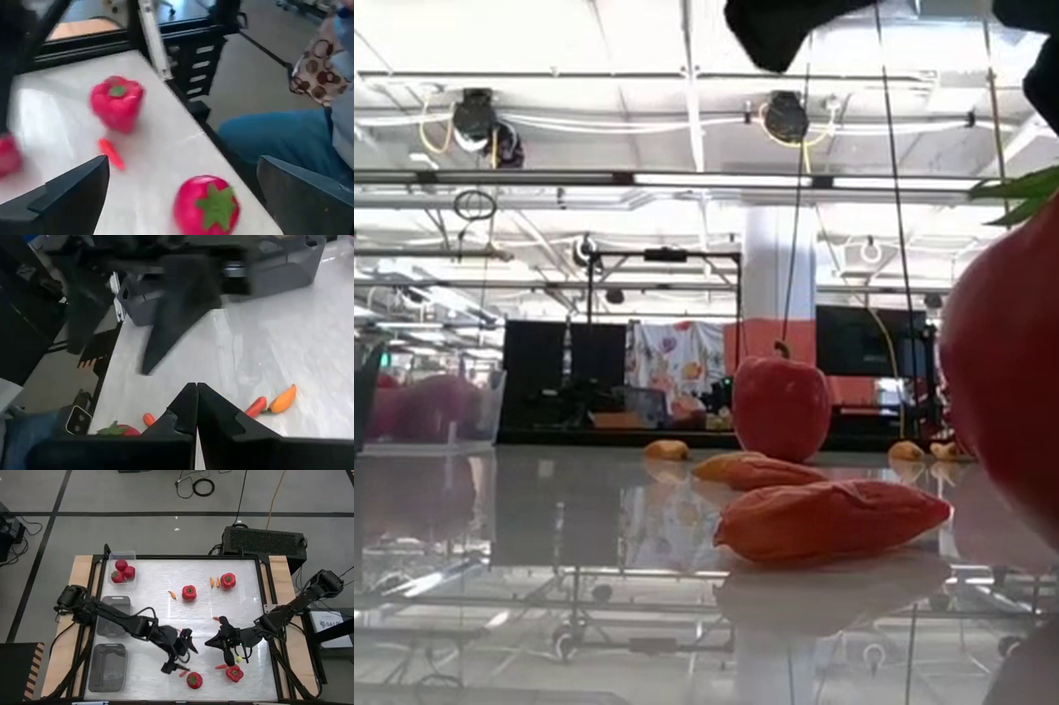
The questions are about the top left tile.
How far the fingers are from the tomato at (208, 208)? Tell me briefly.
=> The tomato at (208, 208) sits 4.4 in from the gripper's fingertips.
